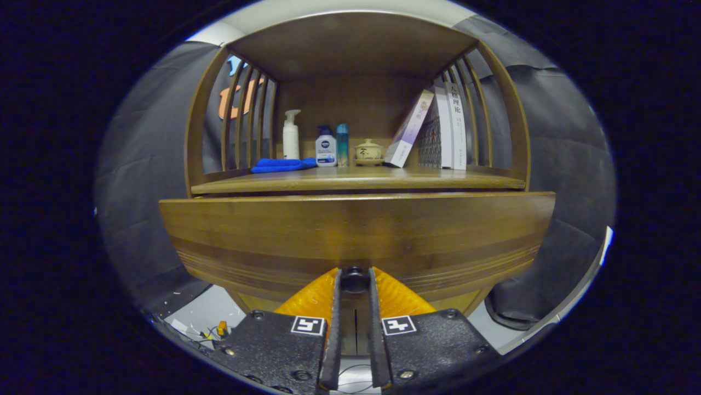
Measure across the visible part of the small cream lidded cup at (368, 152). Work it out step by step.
Real size ≈ 7.3 cm
Edges: (355, 152), (383, 152)
Size in pixels = 383 − 355 = 28 px
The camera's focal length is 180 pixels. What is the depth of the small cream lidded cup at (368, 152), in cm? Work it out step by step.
Depth = focal length × real size / size in pixels = 180 × 7.3 / 28 = 46.9 cm
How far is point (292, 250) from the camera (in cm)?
14.7
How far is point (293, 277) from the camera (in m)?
0.157
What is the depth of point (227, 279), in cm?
16.8
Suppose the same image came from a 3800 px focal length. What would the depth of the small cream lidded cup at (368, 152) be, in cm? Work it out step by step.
Depth = focal length × real size / size in pixels = 3800 × 7.3 / 28 = 990.7 cm
